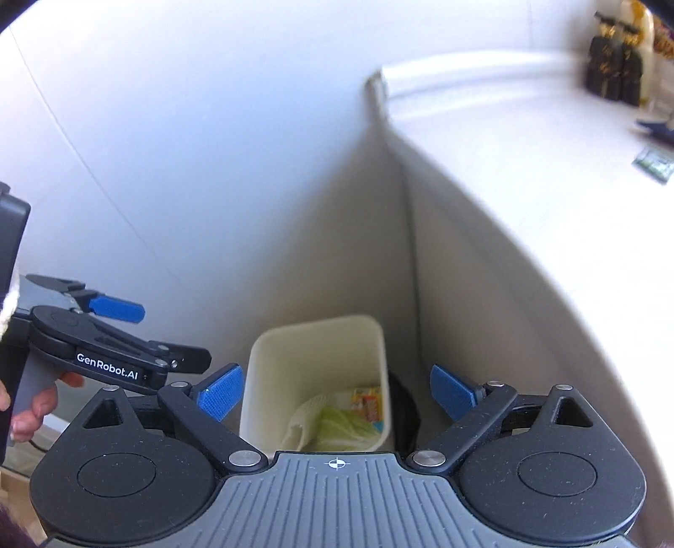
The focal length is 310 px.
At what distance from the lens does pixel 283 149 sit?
333 mm

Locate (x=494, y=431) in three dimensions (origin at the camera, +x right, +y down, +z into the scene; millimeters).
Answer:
(40, 36, 69)

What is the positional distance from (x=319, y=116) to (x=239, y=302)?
0.965 feet

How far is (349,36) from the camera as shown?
254mm

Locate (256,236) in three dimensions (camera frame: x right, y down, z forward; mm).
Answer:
(-104, -70, 406)

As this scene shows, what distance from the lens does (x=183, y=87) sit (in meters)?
0.248

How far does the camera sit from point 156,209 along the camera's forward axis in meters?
0.336

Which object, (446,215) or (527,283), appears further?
(446,215)

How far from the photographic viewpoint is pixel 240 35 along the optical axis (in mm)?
226

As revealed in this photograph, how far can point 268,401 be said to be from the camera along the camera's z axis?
461mm

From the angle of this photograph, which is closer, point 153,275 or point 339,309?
point 153,275

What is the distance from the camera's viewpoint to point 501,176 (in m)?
0.221

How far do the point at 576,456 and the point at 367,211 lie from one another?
40.0cm

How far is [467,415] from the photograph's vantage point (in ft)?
0.236

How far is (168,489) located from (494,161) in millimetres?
292

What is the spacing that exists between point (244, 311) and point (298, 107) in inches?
12.42

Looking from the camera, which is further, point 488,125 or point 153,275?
point 153,275

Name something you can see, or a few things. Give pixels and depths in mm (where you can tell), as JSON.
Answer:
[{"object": "white counter", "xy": [527, 139], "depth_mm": 249}, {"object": "green cabbage leaf", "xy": [341, 426]}, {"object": "small green packet", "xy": [653, 162]}, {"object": "white foam net", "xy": [301, 420]}, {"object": "yellow-red snack packet", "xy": [367, 403]}, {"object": "cream waste bin", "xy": [261, 380], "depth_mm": 458}]
